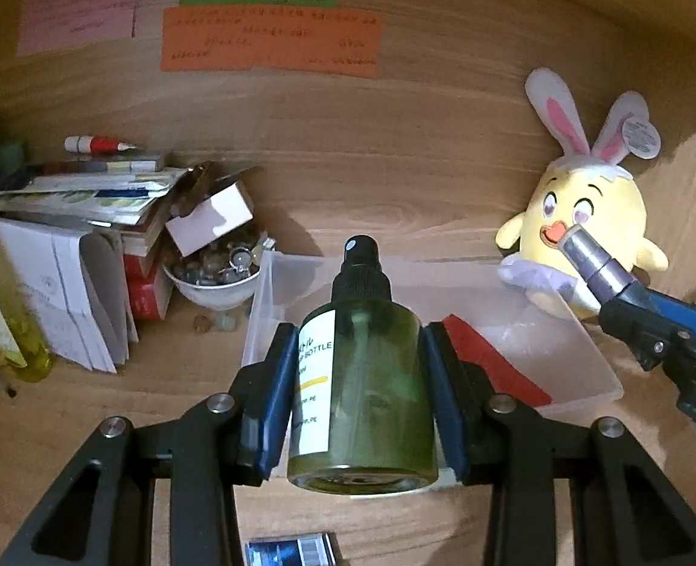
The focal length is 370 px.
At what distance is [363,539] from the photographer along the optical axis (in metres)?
0.194

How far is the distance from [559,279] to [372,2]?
31.6cm

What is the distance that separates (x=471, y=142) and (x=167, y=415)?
394 mm

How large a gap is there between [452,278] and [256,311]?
0.579 feet

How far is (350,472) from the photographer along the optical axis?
7.9 centimetres

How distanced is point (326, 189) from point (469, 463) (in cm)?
34.1

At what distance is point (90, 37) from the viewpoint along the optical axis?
8.96 inches

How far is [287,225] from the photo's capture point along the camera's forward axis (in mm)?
392

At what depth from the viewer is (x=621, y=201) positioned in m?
0.291

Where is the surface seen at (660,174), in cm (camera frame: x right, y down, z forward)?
(35.8, -11.1, 29.9)

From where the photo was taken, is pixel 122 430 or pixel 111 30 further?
pixel 111 30

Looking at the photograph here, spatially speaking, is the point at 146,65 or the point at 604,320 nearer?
the point at 604,320

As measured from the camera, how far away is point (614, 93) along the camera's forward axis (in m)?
0.340

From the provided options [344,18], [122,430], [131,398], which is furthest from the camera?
[344,18]

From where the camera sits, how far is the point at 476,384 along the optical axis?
3.47 inches

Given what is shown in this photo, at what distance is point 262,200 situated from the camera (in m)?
0.370

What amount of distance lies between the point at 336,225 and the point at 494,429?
34.7 cm

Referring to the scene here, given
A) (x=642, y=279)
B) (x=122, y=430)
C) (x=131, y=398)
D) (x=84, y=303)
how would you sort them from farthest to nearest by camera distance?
(x=642, y=279) > (x=131, y=398) > (x=84, y=303) > (x=122, y=430)

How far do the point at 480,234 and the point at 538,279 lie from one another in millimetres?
132

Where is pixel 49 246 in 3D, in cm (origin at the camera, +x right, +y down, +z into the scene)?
(-20.1, -1.7, 18.9)

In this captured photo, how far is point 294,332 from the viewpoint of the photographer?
4.42 inches

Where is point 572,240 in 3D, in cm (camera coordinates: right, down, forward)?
(12.3, -2.0, 17.5)

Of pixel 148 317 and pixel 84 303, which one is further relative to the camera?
pixel 148 317
